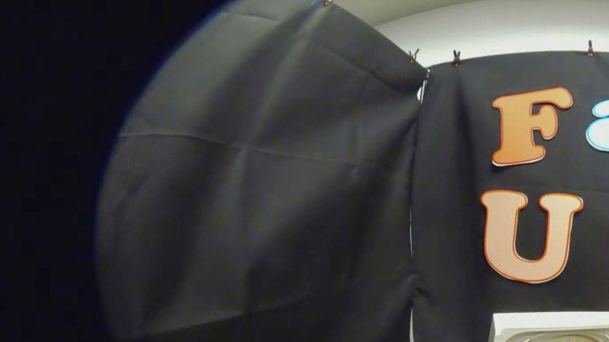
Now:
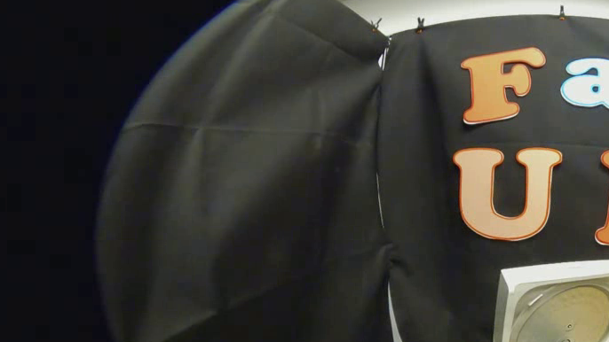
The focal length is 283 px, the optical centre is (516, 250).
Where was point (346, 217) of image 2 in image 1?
[377, 245]
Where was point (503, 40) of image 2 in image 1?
[533, 78]
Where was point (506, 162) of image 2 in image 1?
[529, 206]
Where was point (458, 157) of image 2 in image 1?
[485, 198]
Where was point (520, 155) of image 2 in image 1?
[543, 200]
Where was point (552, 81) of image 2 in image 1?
[578, 124]
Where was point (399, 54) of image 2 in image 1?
[436, 87]
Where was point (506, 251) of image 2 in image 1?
[524, 292]
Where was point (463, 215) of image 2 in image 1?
[487, 255]
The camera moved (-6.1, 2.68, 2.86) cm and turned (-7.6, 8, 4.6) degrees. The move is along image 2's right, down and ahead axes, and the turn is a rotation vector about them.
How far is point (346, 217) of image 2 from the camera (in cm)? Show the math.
Same point in image 1: (377, 245)
Lens distortion: too large to triangulate
Depth ≈ 72.3 cm
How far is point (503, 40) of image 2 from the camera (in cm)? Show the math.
Same point in image 1: (533, 78)
Lens distortion: too large to triangulate
Depth ≈ 71.5 cm
